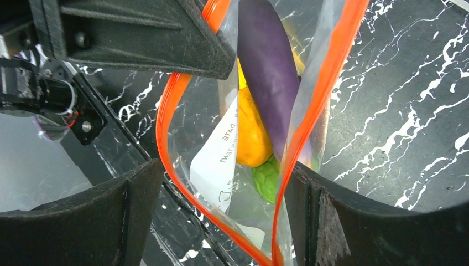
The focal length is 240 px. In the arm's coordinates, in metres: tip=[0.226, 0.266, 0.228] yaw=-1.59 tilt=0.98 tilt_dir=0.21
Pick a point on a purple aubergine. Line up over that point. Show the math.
Purple aubergine: at (264, 50)
Where the gripper would land: (232, 161)
Offset right in the picture ~ 0.018 m
Offset up in the picture ~ 0.092 m
Picture right, in the arm's axes = (cos(yaw), sin(yaw)) = (cos(-1.59), sin(-1.59)) = (-0.019, -1.000)
Picture up, in the arm's axes = (-sin(yaw), cos(yaw)) = (1.000, -0.019)
Move = offset right * picture right + offset up * picture up = 0.018 * (-0.019, -1.000) + 0.092 * (1.000, -0.019) = (0.092, -0.020) m
Goal = tip + move = (0.226, 0.266) + (0.092, -0.020) = (0.318, 0.246) m
Length of the move = sqrt(0.092**2 + (-0.020)**2) = 0.094 m
Lined up to begin with (within 0.02 m)? 0.094 >= 0.02, so no
